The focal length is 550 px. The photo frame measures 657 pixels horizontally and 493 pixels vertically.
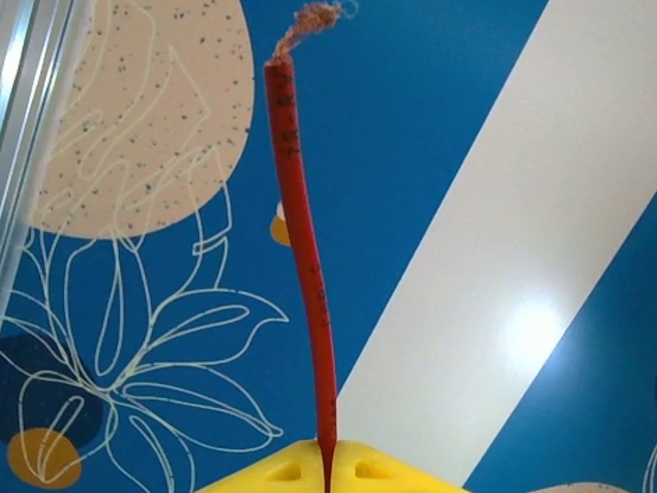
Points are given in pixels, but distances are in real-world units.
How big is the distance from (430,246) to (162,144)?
0.191 meters

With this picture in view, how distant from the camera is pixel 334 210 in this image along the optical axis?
1.212 ft

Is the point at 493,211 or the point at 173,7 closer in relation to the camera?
the point at 173,7

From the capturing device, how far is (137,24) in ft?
1.119

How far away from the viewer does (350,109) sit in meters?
0.352

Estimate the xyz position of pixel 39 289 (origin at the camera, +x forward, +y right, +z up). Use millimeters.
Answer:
(392, -210, -31)

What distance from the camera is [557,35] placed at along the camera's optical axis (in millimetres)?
337

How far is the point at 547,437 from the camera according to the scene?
41.1cm

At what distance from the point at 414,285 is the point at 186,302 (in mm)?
163

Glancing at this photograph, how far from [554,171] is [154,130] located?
0.261 m

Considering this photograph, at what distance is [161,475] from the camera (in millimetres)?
432

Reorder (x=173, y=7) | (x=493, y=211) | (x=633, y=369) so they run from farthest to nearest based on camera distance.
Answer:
(x=633, y=369) → (x=493, y=211) → (x=173, y=7)

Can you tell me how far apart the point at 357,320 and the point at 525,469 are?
181 millimetres

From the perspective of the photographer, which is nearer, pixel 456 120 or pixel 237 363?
pixel 456 120

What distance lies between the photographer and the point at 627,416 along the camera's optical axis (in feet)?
1.325

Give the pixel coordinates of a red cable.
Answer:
[303,214]

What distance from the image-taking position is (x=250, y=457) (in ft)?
1.394

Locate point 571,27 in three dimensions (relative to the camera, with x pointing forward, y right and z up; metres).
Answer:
(0.335, 0.146, 0.132)
